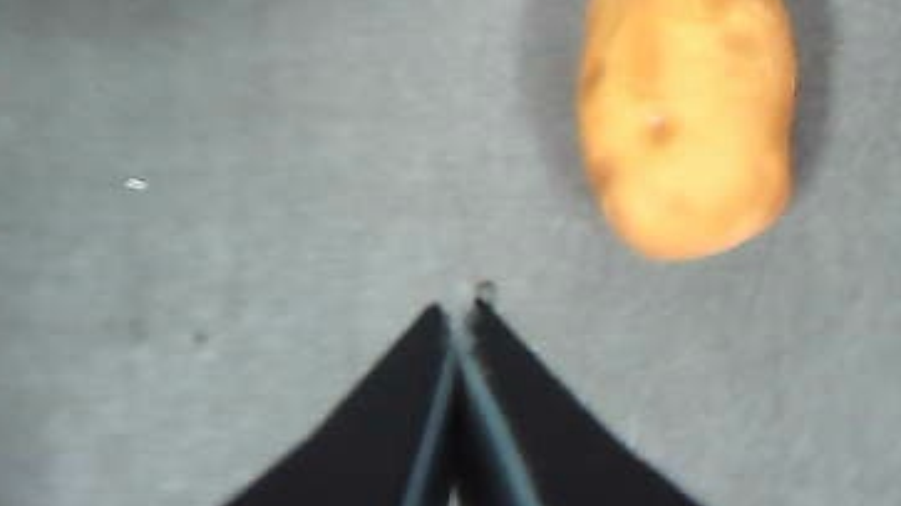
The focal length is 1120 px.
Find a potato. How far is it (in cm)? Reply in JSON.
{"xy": [686, 68], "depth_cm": 29.5}
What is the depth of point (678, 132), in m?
0.292
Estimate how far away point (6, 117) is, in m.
0.426
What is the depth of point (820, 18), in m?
0.342
